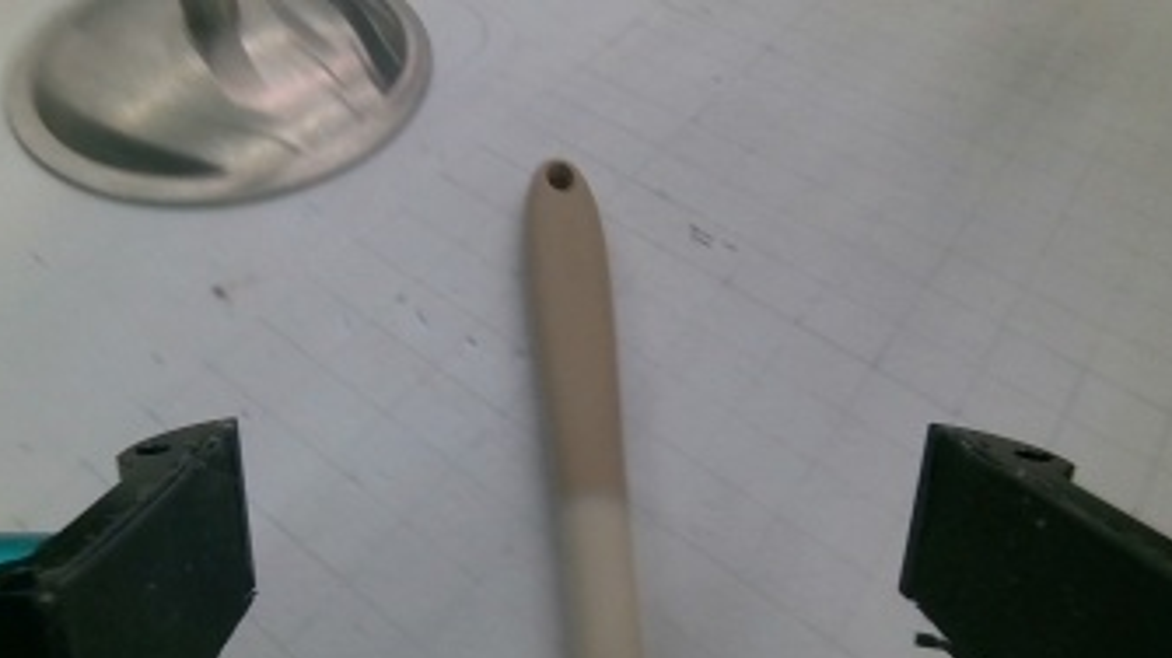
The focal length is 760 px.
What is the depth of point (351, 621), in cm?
17.2
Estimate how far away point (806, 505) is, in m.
0.19
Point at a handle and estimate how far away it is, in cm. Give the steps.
Position in the image: (575, 330)
Edge pixels: (558, 505), (628, 497)
Size in the image = √((628 − 558)² + (505 − 497)²) = 70 px
Actual size ≈ 1.7 cm
Depth = focal length × actual size ÷ size in the image = 760 × 1.7 ÷ 70 = 18.5 cm
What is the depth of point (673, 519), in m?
0.19
